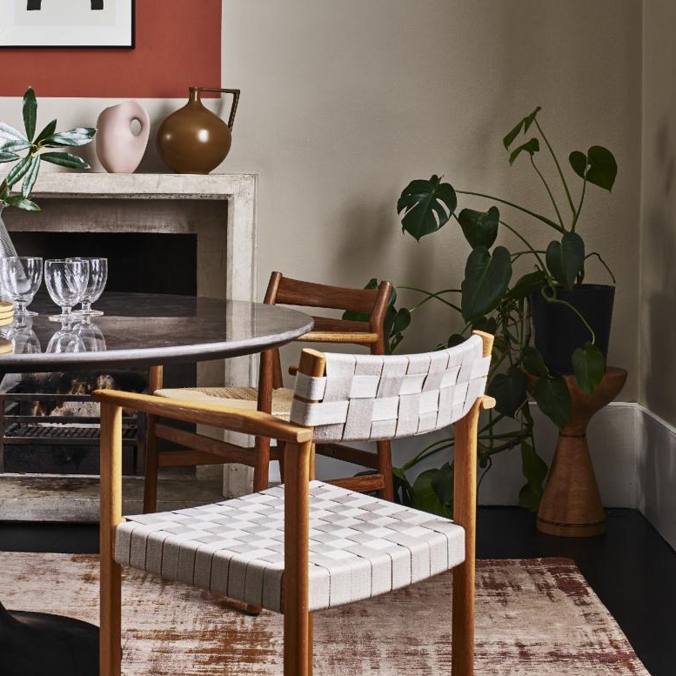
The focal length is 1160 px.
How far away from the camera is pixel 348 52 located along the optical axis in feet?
13.2

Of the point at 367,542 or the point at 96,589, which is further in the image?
the point at 96,589

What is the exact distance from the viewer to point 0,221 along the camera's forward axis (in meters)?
2.48

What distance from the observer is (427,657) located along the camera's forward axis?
8.59 feet

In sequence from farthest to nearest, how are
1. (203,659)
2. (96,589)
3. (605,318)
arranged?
(605,318) → (96,589) → (203,659)

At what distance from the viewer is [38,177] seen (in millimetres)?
3777

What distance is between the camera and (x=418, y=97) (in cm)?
404

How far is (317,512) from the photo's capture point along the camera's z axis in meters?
2.05

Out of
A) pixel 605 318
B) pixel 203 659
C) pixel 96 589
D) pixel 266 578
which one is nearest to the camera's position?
pixel 266 578

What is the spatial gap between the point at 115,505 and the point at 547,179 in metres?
2.55

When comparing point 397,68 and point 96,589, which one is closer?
point 96,589

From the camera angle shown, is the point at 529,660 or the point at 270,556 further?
the point at 529,660

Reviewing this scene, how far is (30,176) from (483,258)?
1.44 meters

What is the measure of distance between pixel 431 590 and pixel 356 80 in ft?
6.02

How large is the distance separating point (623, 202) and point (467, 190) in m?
0.54

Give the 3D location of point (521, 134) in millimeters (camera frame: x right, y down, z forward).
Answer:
(630, -699, 3995)

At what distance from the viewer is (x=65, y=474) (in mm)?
4062

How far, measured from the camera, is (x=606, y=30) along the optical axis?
13.1 feet

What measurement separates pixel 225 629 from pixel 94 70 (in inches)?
84.3

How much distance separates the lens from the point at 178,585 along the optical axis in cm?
311

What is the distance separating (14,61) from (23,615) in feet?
6.93

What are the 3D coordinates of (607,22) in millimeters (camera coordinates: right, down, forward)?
(927, -1087, 3998)

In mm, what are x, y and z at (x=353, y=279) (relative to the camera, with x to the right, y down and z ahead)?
(55, -206, 4108)
